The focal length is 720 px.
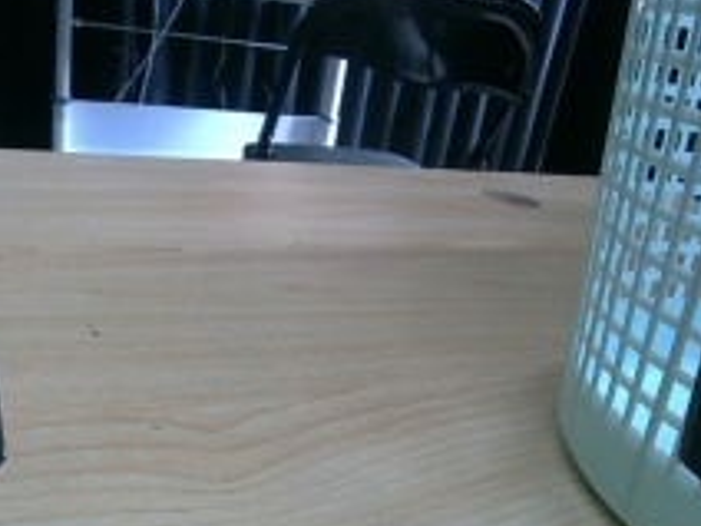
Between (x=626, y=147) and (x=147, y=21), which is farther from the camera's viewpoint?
(x=147, y=21)

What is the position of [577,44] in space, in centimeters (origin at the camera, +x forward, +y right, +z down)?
(222.2, 65.6, -63.9)

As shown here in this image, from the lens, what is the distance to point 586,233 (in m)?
0.546

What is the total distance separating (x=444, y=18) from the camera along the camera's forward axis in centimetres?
114.8

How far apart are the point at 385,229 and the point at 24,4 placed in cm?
178.9

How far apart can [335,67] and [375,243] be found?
5.547ft

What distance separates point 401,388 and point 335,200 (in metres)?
0.259

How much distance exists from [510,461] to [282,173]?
35.9 centimetres

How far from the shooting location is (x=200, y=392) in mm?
247

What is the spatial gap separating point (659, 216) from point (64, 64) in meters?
1.745

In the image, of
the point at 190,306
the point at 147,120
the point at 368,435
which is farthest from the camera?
the point at 147,120

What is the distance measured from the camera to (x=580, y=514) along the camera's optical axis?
0.225 meters

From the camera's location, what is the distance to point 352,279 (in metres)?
0.375

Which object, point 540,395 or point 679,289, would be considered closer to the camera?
point 679,289

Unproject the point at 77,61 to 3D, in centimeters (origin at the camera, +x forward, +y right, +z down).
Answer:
(186.9, -72.8, -53.7)

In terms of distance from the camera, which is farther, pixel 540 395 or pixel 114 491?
pixel 540 395

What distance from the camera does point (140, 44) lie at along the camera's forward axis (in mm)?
1922

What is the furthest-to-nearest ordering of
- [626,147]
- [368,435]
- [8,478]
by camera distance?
[368,435] → [626,147] → [8,478]

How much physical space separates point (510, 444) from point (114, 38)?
1897mm

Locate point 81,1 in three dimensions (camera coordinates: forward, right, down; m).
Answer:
(1.826, -0.701, -0.678)

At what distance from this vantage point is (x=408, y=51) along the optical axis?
119.0 cm

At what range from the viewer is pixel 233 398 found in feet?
0.812

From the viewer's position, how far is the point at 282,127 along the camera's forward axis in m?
2.031
